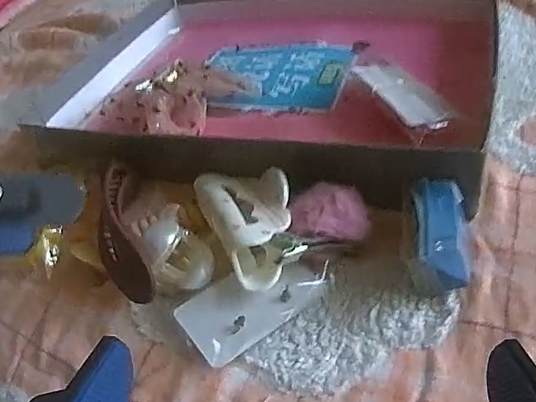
From end to end, how long is the blue clip at (438, 231)?
1: 5.1 cm
2: 1.0 cm
3: 1.8 cm
4: 3.0 cm
1
So how far is the long brown hair clip at (124, 248) from the pink scrunchie at (329, 206)?
1: 16.0 cm
2: 9.7 cm
2
Measure the width of the pink scrunchie from the image.
1: 3.7 cm
2: 6.7 cm
3: 12.3 cm
1
Could you work out the distance between the blue clip at (438, 231) and the white earring card at (244, 322)?
1: 9.3 cm
2: 18.5 cm
1
how far between the shallow box at (248, 157) and the small packet at (401, 96)
1: 6.7 cm
2: 13.9 cm
3: 9.7 cm
3
